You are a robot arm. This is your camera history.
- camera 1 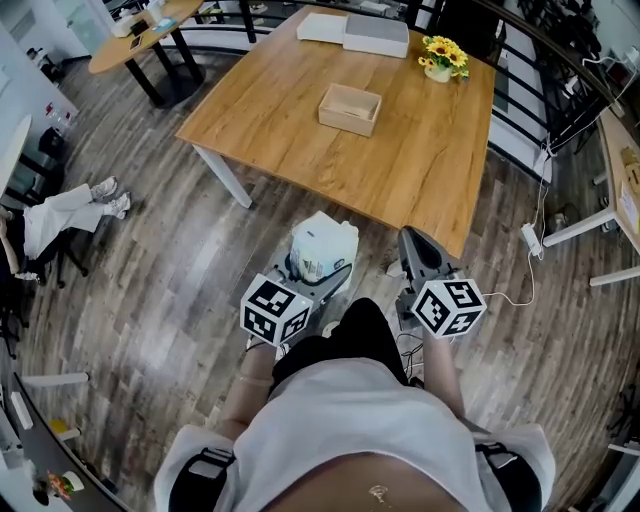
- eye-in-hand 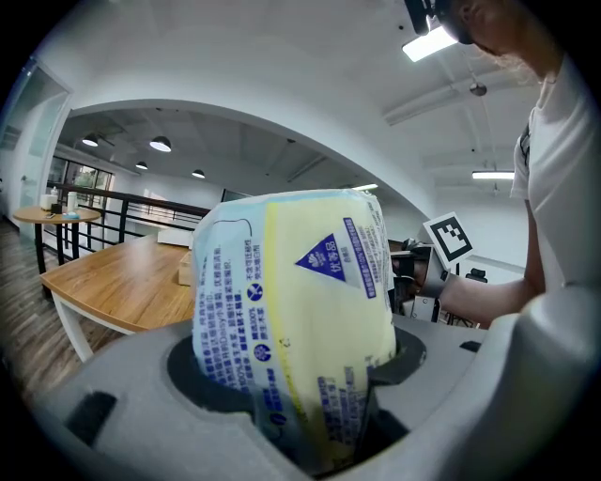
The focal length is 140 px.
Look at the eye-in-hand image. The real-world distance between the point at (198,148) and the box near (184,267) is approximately 6.85 m.
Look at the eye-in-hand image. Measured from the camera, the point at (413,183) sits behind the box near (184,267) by 2.13 m.
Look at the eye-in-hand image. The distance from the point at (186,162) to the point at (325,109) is 6.43 m.
